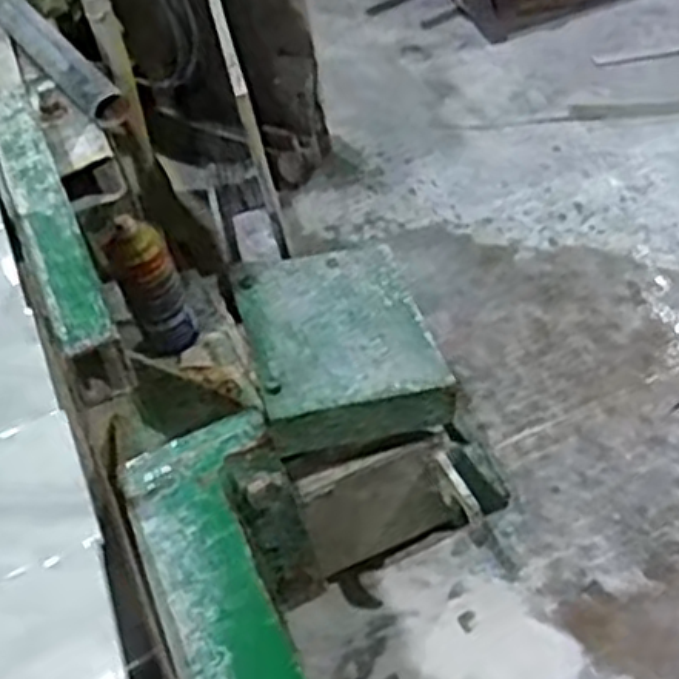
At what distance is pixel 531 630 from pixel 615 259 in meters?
0.629

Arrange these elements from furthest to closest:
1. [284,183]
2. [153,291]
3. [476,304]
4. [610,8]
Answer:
[610,8] → [284,183] → [476,304] → [153,291]

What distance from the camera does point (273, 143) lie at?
1.691 meters

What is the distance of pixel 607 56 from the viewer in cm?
187.5

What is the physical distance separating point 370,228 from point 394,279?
1.674 feet

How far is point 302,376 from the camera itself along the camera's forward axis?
1.062m

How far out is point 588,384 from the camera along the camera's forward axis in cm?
140.8

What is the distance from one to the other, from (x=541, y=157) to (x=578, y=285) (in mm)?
299

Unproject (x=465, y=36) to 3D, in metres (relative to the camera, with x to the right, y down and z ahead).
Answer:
(0.259, -0.623, 1.945)

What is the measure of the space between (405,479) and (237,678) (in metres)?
0.653

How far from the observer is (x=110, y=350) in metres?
0.697

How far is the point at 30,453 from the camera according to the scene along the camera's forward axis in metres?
0.594

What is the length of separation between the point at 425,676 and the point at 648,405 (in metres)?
0.494

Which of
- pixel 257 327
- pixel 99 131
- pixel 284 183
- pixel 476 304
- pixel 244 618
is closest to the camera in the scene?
pixel 244 618

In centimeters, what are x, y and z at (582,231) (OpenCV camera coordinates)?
(40.4, -17.9, 158.8)

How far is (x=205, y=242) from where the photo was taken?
5.466 ft

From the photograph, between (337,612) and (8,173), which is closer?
(8,173)

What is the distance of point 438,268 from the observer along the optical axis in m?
1.540

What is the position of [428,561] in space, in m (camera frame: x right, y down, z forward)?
(0.117, 0.290, 1.272)

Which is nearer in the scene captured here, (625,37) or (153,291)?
(153,291)

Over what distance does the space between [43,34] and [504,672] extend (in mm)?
897

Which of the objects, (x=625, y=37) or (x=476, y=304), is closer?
(x=476, y=304)

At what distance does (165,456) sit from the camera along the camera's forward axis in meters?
0.613
